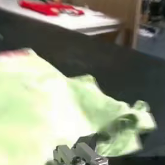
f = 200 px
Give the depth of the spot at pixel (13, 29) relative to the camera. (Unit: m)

That's 0.679 m.

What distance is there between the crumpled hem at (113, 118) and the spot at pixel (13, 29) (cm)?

About 53.2 cm, straight-line.

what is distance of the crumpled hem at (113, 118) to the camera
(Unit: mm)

Maybe 255 mm.

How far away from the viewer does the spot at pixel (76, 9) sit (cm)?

Roughly 107.7 cm.

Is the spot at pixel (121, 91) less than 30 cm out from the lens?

No

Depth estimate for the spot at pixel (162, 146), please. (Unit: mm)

237 mm.

